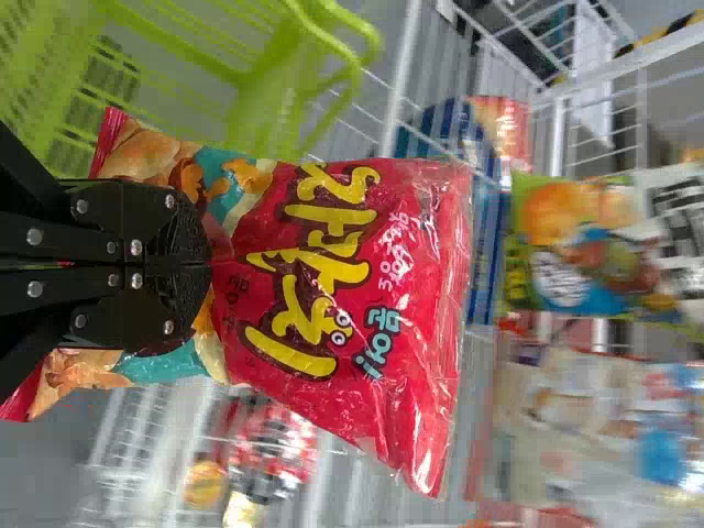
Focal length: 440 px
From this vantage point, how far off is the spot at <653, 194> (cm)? 35.7 centimeters.
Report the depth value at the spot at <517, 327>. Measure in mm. 406 millimeters.
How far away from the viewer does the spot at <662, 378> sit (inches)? 12.2 inches.
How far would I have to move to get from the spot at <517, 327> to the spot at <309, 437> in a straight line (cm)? 37.4 centimeters.
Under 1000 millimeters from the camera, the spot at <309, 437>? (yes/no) Yes.
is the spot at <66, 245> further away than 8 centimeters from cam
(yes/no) Yes.
